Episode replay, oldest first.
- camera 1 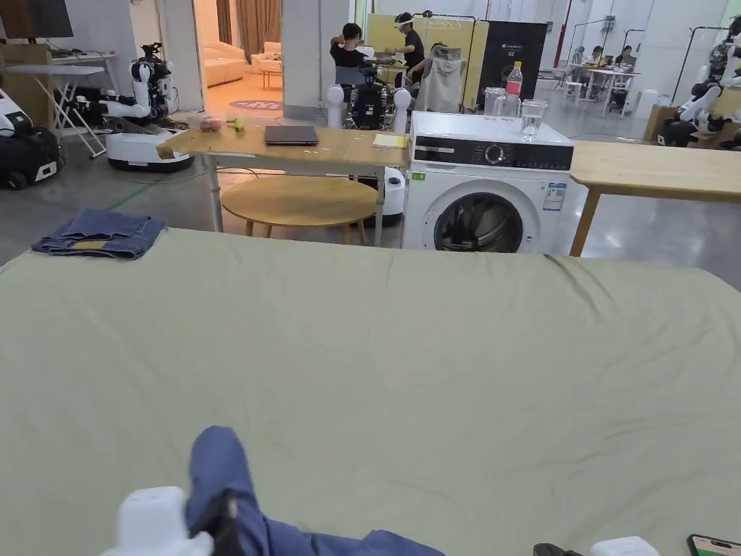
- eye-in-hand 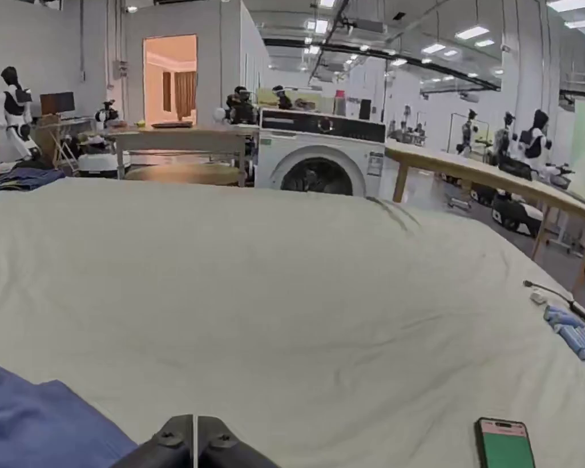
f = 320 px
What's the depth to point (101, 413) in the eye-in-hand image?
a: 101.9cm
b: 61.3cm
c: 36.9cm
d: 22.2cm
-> d
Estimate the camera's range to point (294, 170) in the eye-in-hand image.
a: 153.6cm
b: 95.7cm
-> a
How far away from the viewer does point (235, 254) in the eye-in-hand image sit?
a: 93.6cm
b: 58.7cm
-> b
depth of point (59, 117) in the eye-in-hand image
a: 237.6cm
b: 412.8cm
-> b
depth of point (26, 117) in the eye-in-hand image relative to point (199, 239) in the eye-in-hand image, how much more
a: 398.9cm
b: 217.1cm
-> b
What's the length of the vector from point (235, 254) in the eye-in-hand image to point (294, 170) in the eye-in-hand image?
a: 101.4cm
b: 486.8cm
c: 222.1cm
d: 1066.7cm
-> a
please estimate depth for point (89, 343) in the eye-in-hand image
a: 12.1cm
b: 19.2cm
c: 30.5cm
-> c
